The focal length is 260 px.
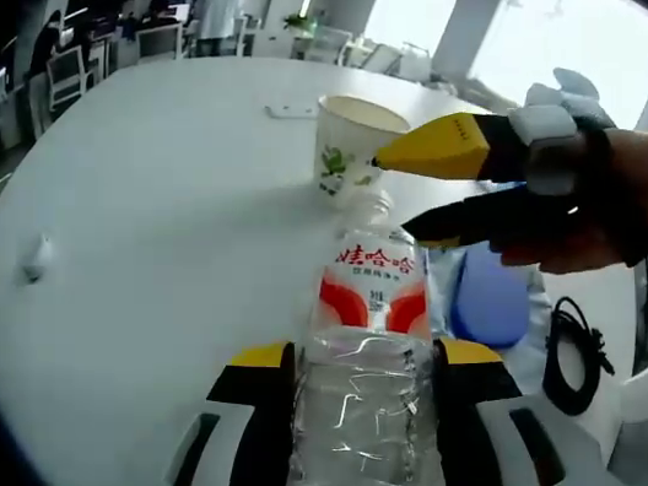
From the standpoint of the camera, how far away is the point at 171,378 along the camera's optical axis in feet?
0.337

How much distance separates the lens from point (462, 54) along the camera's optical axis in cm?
194.5

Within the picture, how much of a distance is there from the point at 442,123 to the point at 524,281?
0.620ft

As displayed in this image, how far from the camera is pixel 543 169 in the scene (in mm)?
80

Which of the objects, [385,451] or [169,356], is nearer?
[385,451]

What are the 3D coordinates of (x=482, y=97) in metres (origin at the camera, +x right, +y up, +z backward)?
(1.434, 1.353, -1.800)

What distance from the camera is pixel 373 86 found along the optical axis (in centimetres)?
65.5

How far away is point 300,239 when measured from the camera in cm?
18.6

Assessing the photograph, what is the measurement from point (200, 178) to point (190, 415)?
0.613ft

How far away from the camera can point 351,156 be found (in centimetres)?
17.4

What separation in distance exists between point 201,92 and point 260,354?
18.09 inches

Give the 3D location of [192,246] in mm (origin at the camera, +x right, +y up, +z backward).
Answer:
(-90, -3, -161)

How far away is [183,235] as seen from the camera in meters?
0.166

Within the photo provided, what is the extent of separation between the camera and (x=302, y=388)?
0.085m

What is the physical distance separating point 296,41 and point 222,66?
261.3cm

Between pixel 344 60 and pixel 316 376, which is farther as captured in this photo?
pixel 344 60

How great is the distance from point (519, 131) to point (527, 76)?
274.8cm

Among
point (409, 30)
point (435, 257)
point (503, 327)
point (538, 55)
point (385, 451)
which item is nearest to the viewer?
point (385, 451)

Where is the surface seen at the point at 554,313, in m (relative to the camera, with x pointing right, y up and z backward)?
(0.198, -0.066, -0.155)

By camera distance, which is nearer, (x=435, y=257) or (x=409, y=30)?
(x=435, y=257)

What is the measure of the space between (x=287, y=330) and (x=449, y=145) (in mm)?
121

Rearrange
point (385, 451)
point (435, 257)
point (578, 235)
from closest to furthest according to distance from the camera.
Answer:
point (385, 451) < point (578, 235) < point (435, 257)

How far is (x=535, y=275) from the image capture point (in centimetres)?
19.2
